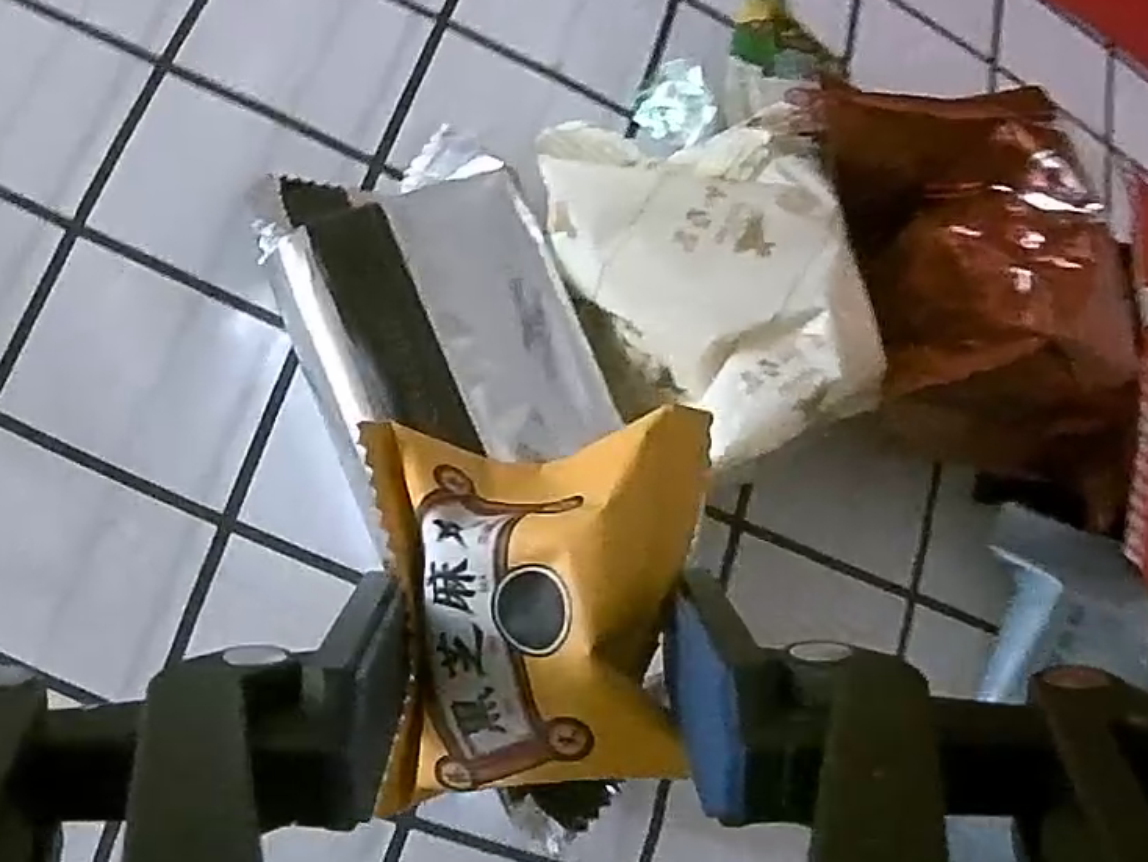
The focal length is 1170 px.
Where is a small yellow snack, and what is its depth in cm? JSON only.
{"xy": [535, 574], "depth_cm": 13.6}
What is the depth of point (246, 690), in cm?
9.6
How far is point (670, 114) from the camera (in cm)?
25.0
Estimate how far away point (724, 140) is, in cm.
22.9
